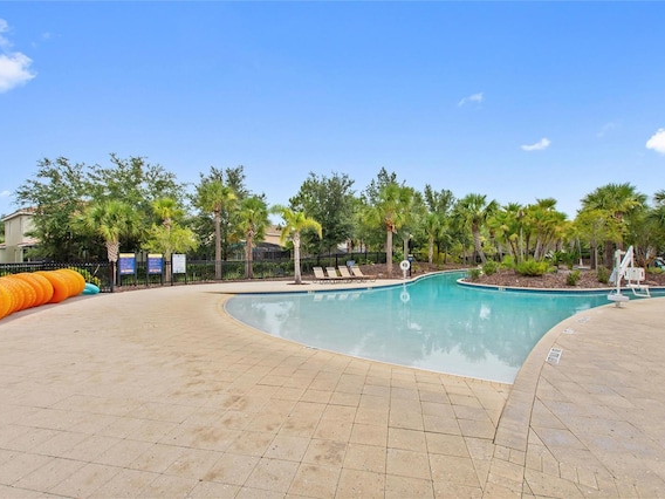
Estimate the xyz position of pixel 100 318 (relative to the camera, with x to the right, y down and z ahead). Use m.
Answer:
(-4.88, 1.43, 6.77)

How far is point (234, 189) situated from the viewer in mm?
22145

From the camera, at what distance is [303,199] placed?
23292mm

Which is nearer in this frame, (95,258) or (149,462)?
(149,462)

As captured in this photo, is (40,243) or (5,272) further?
(40,243)

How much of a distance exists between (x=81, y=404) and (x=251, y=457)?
1.82 metres

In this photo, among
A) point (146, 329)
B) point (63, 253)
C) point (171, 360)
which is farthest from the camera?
point (63, 253)

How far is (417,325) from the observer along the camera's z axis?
7879mm

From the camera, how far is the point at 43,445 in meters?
2.16

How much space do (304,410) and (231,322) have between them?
4.40 metres

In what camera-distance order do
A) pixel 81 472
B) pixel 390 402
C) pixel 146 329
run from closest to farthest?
1. pixel 81 472
2. pixel 390 402
3. pixel 146 329

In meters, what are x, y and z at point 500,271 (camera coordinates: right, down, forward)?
(9.10, 1.16, 17.87)

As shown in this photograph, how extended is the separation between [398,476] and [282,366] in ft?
7.44

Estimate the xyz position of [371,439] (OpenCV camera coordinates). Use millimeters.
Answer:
(271, 1320, 2274)

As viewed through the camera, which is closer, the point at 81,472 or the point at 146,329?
the point at 81,472

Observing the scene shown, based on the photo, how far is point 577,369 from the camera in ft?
12.5

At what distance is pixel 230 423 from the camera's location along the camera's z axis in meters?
2.47

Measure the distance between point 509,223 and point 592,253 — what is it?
25.3 ft

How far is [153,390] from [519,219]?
19.0 meters

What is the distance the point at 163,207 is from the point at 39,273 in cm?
806

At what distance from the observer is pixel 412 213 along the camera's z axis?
826 inches

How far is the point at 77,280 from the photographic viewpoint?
969cm

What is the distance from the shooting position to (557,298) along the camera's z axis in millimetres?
12748
